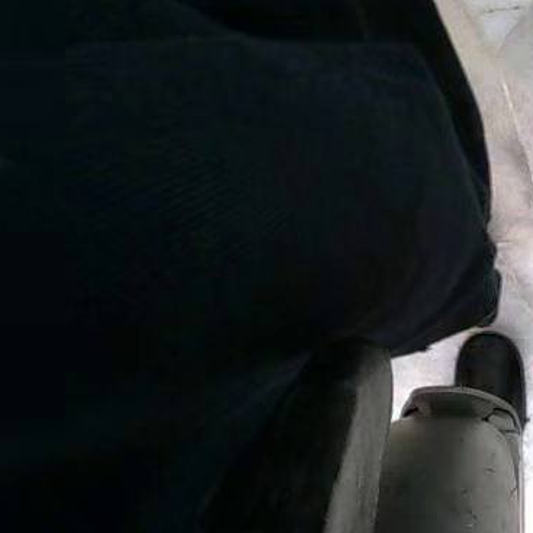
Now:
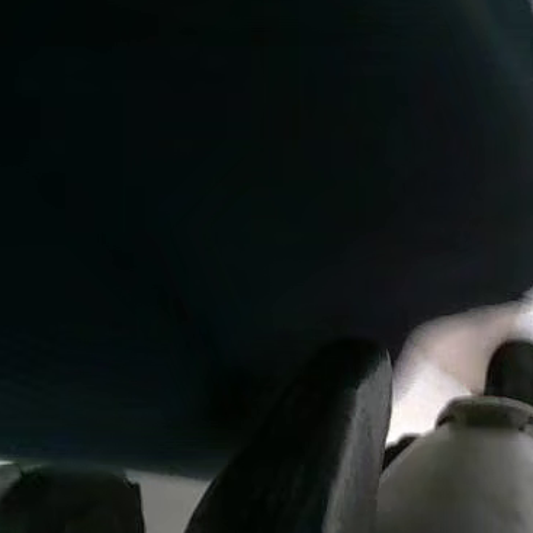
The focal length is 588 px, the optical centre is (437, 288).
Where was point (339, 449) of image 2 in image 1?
on the gripper
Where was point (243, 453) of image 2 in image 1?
on the gripper
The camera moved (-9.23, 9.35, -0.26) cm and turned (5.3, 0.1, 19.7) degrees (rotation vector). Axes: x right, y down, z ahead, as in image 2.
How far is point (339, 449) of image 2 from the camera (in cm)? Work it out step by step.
In image 1: it moves with the camera, so can't triangulate
Depth: about 6.5 cm
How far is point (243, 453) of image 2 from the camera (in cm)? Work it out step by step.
In image 1: it moves with the camera, so can't triangulate
Depth: about 6.2 cm
